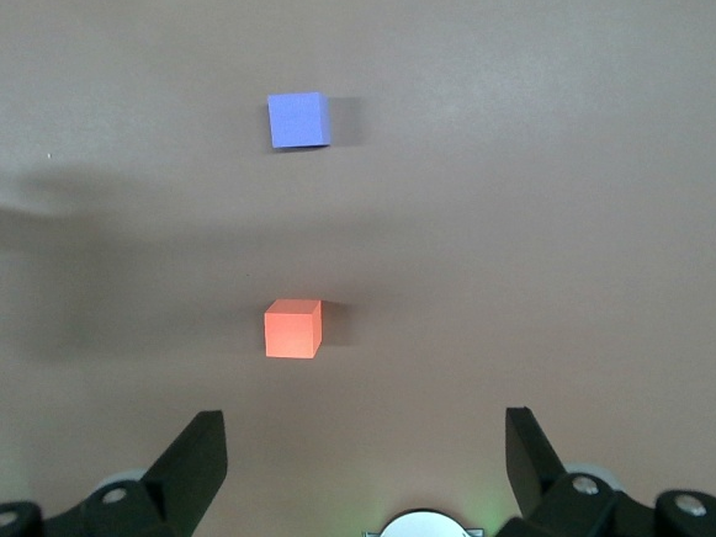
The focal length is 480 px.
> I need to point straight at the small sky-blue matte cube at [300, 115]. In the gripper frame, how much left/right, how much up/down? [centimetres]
To center the small sky-blue matte cube at [300, 115] on the tool axis, the gripper moves 9.8cm left and 16.2cm up.
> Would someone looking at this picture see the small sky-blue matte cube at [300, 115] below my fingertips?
No.
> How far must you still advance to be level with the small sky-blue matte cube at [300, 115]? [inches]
Only counting the approach direction, the small sky-blue matte cube at [300, 115] is forward of the fingertip plane by 16.0in.
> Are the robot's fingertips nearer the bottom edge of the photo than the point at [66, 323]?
Yes.
